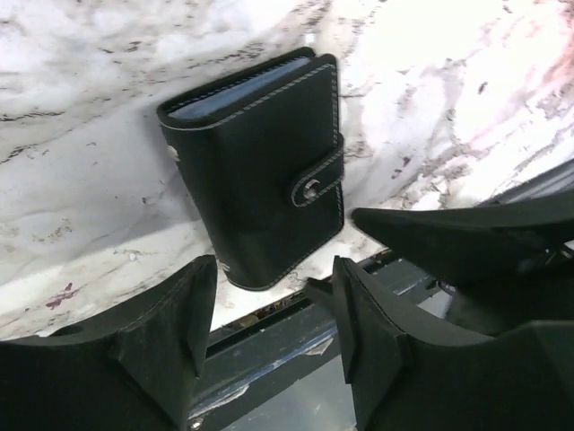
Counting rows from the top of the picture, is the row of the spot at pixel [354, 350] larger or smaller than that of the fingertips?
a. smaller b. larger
b. larger
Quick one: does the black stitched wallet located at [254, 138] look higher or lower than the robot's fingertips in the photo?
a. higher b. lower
a. higher
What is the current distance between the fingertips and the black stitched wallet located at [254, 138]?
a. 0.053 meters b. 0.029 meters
a. 0.053 meters
